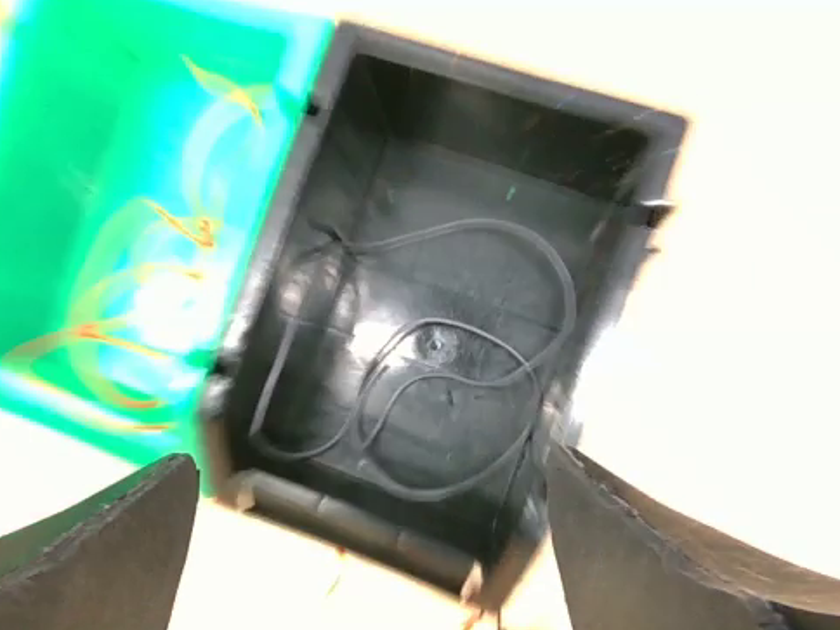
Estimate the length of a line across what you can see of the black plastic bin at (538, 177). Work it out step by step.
Physical size ≈ 18.7 cm
Opposite edges: (345, 546), (517, 73)
Size in pixels = √((517 - 345)² + (546 - 73)²) = 503 px
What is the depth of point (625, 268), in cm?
23.0
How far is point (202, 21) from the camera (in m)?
0.276
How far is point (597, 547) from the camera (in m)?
0.110
